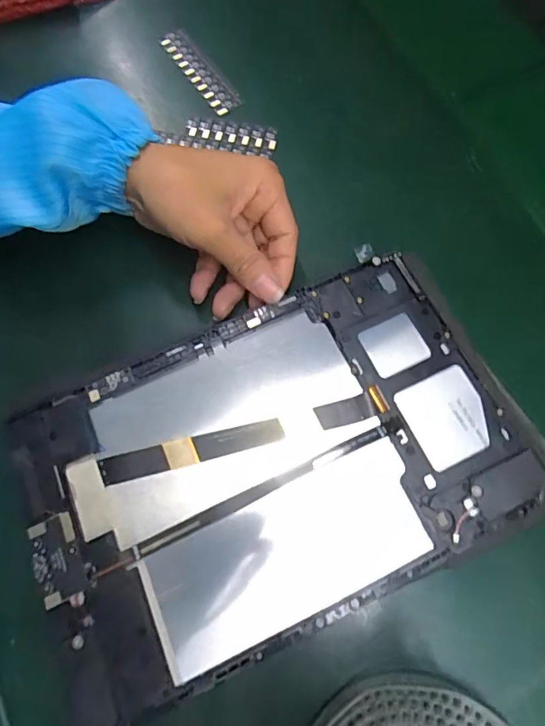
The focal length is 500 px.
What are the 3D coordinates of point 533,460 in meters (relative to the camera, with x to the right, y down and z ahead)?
(0.127, 0.044, 0.264)

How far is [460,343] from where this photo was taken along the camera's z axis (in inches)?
11.09

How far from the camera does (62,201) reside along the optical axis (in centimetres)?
26.3

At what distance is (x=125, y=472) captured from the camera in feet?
0.87

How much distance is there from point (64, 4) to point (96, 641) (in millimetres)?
464

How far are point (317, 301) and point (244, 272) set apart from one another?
45mm

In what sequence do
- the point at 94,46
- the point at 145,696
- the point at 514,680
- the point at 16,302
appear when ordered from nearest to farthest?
the point at 145,696 → the point at 514,680 → the point at 16,302 → the point at 94,46

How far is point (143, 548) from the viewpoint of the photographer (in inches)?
9.93

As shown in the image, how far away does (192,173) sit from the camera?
25.7cm

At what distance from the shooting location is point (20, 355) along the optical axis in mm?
306

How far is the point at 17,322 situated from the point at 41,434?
0.297 feet

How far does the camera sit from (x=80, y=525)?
25.7 centimetres

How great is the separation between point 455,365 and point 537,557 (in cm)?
9.8

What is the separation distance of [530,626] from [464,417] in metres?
0.10

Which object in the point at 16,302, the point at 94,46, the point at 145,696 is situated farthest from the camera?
the point at 94,46

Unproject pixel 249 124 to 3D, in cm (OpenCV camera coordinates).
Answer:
(-1.7, -17.6, 34.5)

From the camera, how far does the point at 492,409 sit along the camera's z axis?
27.2 centimetres

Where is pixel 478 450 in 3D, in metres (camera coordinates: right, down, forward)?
(0.102, 0.040, 0.267)

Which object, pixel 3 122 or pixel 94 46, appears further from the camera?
pixel 94 46

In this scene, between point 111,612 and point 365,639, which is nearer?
point 111,612

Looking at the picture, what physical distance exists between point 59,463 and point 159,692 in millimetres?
110

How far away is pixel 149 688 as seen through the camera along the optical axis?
0.788 ft
